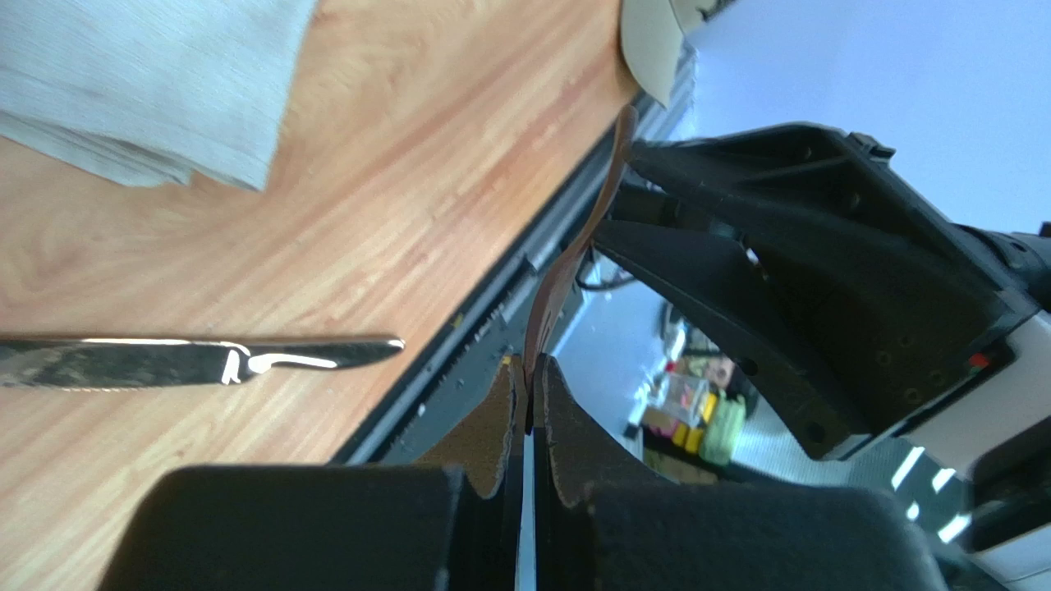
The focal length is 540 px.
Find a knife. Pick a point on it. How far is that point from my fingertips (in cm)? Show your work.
Where the fingertips would meet: pixel (530, 368), depth ≈ 14.9 cm
Knife: pixel (75, 364), depth ≈ 17.9 cm
Ahead = object depth − fingertip depth = 17.9 − 14.9 = 3.0 cm
Right of the fingertips ≈ -15.5 cm
Down from the fingertips ≈ 0.3 cm
Total distance = √(ahead² + right² + down²) = √(3.0² + (-15.5)² + 0.3²) = 15.8 cm
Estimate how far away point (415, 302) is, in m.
0.34
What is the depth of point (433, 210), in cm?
32.9
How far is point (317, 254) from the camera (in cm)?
26.0
